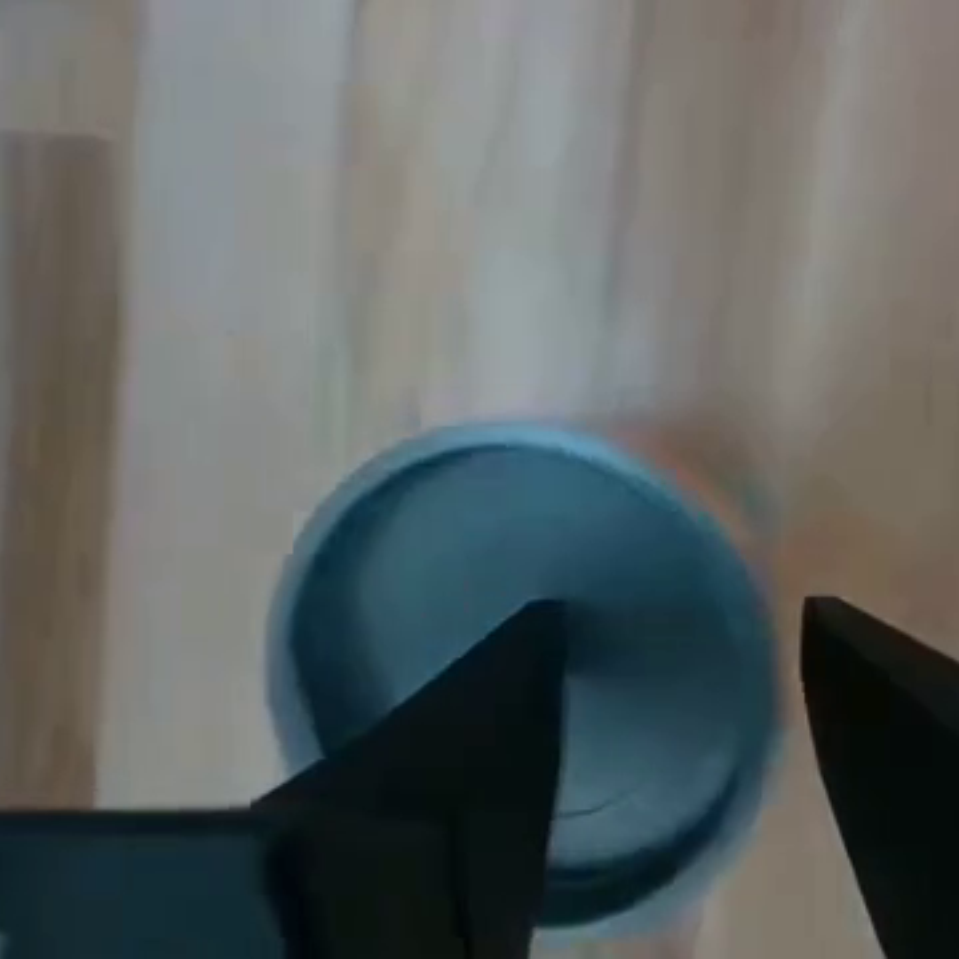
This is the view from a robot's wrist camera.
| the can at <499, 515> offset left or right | Left: 2.3 cm |
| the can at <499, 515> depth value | 11.3 cm |
